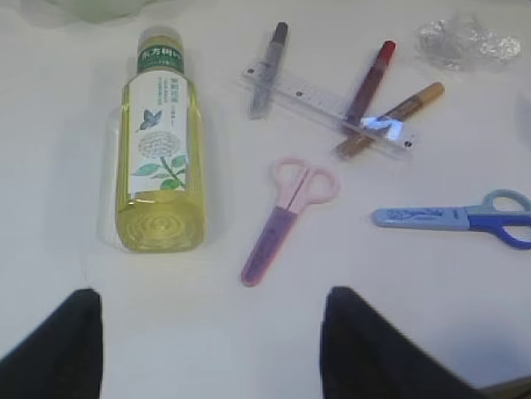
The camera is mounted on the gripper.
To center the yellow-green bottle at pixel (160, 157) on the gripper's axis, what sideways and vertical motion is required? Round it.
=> left: 0.03 metres, down: 0.05 metres
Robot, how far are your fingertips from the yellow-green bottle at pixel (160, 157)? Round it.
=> roughly 0.27 metres
